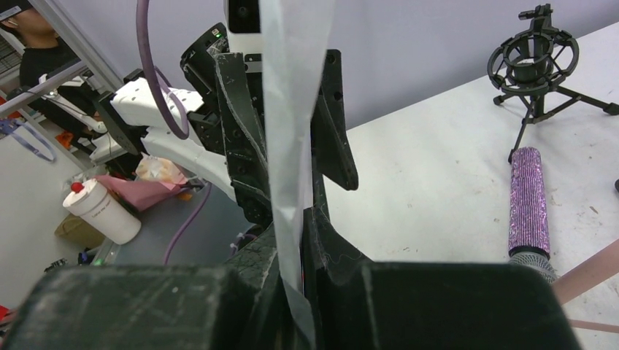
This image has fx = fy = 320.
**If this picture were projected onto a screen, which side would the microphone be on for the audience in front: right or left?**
Right

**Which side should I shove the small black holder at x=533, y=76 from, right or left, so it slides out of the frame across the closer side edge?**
Left

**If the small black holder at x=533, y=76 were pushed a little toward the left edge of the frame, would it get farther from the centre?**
No

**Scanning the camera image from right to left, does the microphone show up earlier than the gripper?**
Yes

